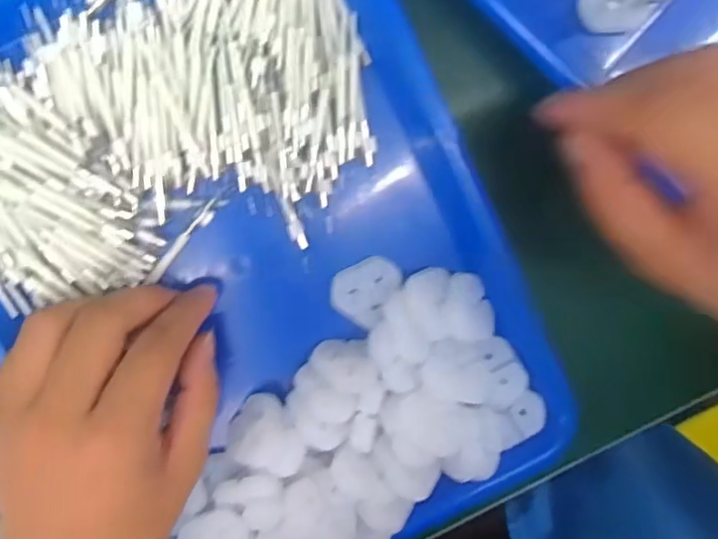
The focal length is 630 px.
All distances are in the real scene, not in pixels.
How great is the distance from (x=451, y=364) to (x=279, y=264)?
0.102m

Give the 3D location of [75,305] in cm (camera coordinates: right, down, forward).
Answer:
(-12.5, 1.6, 26.9)

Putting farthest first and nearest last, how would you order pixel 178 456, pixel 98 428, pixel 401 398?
pixel 401 398 > pixel 178 456 > pixel 98 428

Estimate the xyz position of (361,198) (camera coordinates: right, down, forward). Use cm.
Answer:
(0.1, -3.7, 32.6)

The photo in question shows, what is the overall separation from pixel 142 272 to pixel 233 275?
49 millimetres

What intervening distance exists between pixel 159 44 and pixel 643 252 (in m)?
0.231

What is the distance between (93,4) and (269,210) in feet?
0.418

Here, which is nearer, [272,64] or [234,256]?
[272,64]

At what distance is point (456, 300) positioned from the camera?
32.5 centimetres

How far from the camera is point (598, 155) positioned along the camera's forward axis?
253 mm

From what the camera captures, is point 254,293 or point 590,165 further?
point 254,293

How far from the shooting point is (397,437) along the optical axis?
0.319m

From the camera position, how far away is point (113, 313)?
0.269 meters

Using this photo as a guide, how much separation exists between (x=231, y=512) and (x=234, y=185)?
0.164 meters

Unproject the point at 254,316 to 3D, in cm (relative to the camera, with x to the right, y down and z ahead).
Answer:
(-5.7, 2.5, 33.8)

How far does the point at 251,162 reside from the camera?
0.313m

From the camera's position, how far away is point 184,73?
29.5 centimetres

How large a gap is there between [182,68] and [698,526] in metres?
0.355

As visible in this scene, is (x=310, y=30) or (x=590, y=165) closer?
(x=590, y=165)

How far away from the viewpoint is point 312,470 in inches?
12.29

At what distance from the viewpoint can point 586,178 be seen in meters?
0.259

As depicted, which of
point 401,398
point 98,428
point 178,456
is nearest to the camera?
point 98,428

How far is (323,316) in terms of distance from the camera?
332 mm
